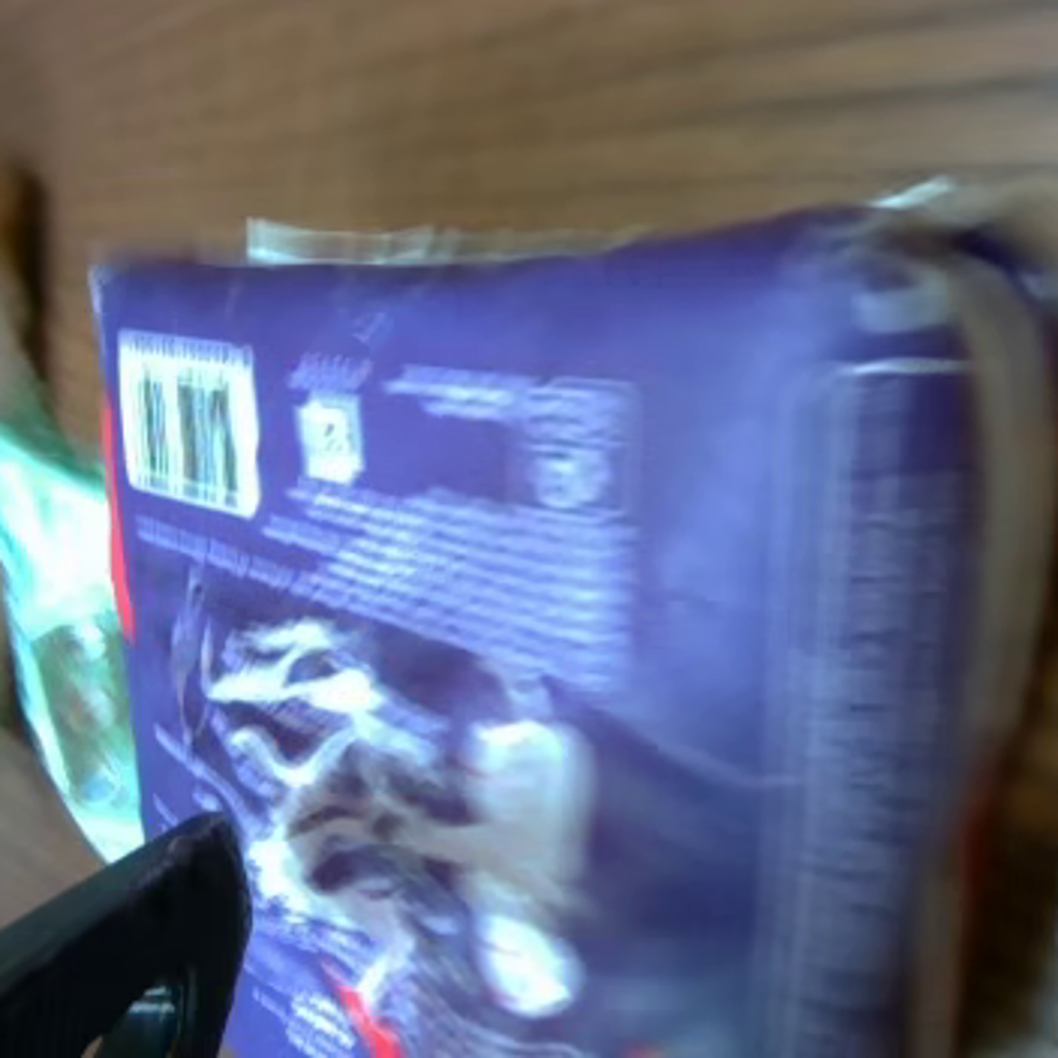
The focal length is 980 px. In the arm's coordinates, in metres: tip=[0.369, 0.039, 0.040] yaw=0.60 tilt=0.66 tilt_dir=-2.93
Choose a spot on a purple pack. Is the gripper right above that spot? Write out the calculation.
Purple pack: pixel (587, 518)
Where the gripper would land: (662, 859)
Gap right in the picture ≈ -0.008 m
Gap up in the picture ≈ 0.034 m
Picture right, in the arm's axes = (cos(yaw), sin(yaw)) = (cos(0.60), sin(0.60)) = (0.825, 0.565)
Picture up, in the arm's axes = (-sin(yaw), cos(yaw)) = (-0.565, 0.825)
Move = gap right × picture right + gap up × picture up = -0.008 × (0.825, 0.565) + 0.034 × (-0.565, 0.825) = (-0.026, 0.024) m
New position = tip + move = (0.369, 0.039) + (-0.026, 0.024) = (0.343, 0.063) m
Distance to move = √((-0.026)² + 0.024²) = 0.035 m
Lined up (within 0.02 m)? 0.035 ≥ 0.02, so no
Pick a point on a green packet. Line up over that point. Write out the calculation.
Green packet: pixel (34, 473)
Where the gripper would land: (662, 859)
Gap right in the picture ≈ -0.183 m
Gap up in the picture ≈ 0.019 m
Picture right, in the arm's axes = (cos(yaw), sin(yaw)) = (cos(0.60), sin(0.60)) = (0.825, 0.565)
Picture up, in the arm's axes = (-sin(yaw), cos(yaw)) = (-0.565, 0.825)
Move = gap right × picture right + gap up × picture up = -0.183 × (0.825, 0.565) + 0.019 × (-0.565, 0.825) = (-0.162, -0.088) m
New position = tip + move = (0.369, 0.039) + (-0.162, -0.088) = (0.207, -0.049) m
Distance to move = √((-0.162)² + (-0.088)²) = 0.184 m
Lined up already (within 0.02 m)? 0.184 ≥ 0.02, so no
